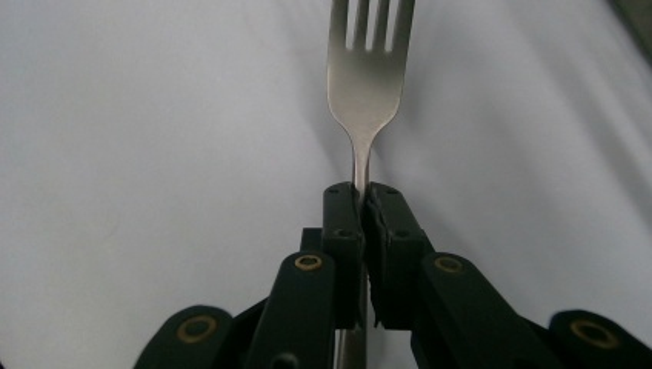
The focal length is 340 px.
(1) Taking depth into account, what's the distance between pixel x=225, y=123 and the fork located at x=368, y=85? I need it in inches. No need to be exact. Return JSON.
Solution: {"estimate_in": 2}
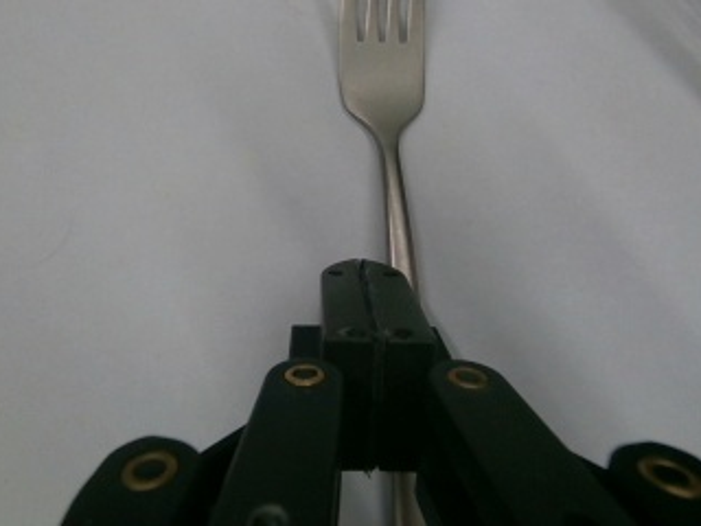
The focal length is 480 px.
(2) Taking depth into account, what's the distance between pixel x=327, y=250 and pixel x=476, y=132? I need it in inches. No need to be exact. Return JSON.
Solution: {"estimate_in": 2}
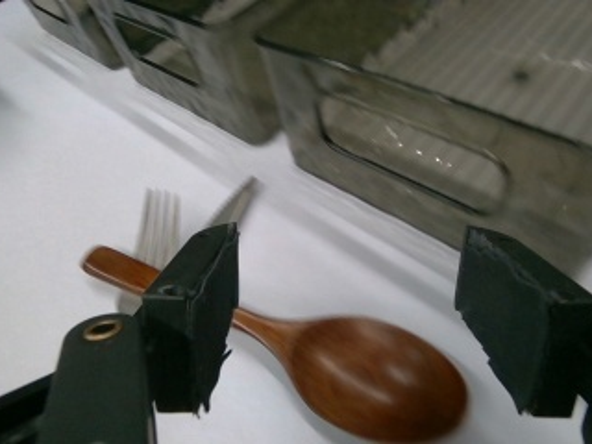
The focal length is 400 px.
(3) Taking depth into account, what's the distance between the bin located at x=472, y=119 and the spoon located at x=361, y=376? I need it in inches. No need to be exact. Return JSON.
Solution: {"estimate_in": 4}
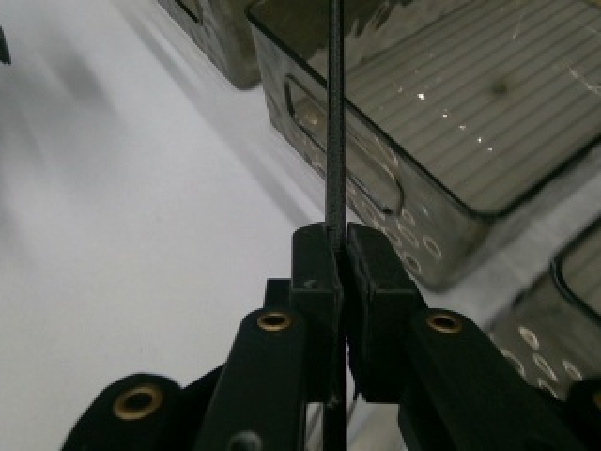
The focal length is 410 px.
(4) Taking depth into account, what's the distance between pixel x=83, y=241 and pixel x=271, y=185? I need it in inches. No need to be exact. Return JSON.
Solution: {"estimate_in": 4}
